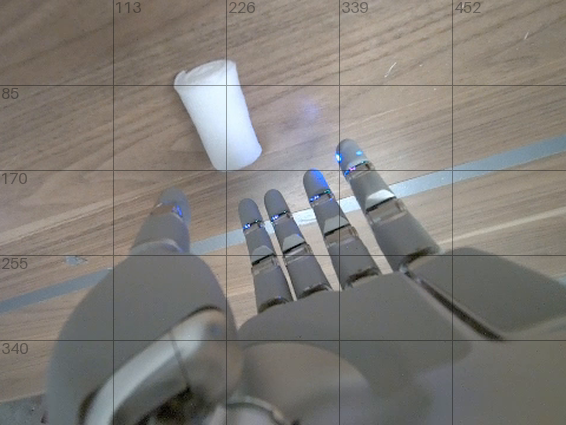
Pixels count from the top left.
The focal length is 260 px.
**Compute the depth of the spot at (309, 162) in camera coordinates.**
8.3 inches

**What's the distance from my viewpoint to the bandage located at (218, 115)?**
5.6 inches

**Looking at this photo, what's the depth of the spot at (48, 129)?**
5.9 inches

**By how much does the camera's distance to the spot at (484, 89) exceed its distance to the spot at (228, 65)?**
2.5 inches

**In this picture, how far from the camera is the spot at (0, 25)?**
4.6 inches

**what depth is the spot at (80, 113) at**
5.9 inches

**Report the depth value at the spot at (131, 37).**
5.3 inches

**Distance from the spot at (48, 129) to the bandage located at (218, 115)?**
4.5 inches

